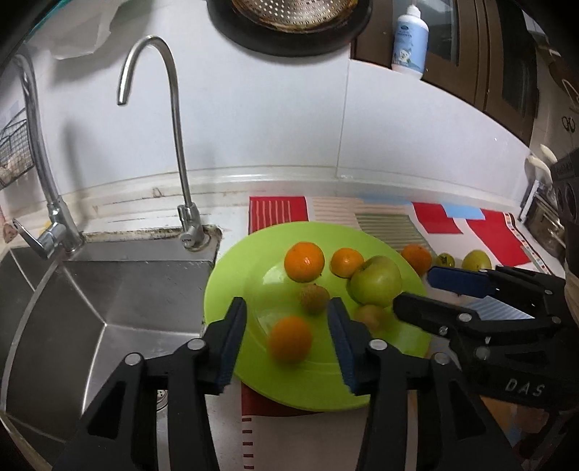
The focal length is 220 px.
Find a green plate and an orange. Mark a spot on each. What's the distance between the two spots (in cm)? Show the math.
Green plate: pixel (250, 272), depth ~ 22.3 cm
Orange: pixel (304, 260), depth ~ 20.8 cm
Gap across the image ~ 5.5 cm
Depth gap = 22.3 - 20.8 = 1.5 cm
Straight-line distance = sqrt(gap across the image**2 + depth gap**2) = sqrt(5.5**2 + 1.5**2) = 5.7 cm
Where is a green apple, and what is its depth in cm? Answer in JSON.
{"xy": [376, 282], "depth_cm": 18.0}
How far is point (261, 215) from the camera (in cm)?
31.1
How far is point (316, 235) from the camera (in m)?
0.27
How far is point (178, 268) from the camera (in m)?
0.28
